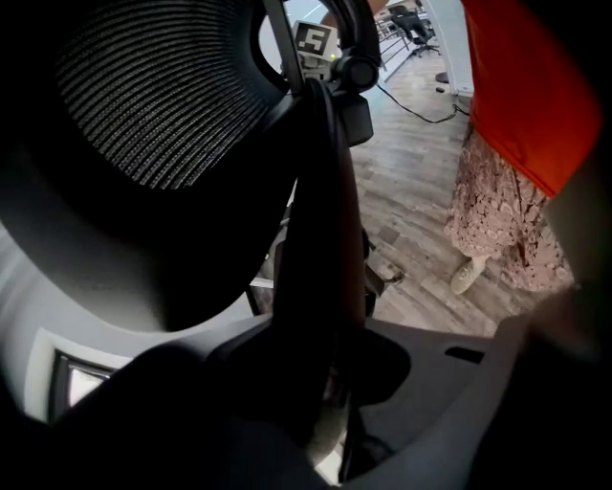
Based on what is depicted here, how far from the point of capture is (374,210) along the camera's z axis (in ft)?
3.38

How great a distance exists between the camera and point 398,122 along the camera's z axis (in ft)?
3.45

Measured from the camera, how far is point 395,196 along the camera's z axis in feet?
3.08

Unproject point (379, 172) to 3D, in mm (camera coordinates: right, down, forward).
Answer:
(633, -612, 1080)

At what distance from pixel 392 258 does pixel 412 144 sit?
101.8 cm

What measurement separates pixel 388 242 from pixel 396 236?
6.4 cm

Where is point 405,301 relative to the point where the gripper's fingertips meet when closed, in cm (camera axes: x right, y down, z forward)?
(58.7, 28.6, 60.8)

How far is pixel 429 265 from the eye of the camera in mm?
685

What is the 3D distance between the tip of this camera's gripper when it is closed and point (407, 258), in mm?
923

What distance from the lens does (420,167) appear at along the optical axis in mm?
844

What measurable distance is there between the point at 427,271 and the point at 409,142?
3.602ft

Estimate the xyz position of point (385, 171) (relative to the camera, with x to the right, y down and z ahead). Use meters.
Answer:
(0.675, -0.606, 1.039)

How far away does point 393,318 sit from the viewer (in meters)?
0.73

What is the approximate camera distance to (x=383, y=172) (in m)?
1.05

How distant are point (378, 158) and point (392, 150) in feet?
0.49

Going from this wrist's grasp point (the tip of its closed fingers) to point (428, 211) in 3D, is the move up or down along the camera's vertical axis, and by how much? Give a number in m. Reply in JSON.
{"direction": "up", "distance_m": 0.270}

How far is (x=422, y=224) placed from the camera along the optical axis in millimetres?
770

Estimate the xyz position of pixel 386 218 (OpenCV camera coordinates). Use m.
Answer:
(0.586, -0.185, 0.946)

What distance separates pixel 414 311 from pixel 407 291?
124 mm

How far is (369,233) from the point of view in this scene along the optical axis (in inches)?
39.66

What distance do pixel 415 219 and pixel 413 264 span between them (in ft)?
0.98
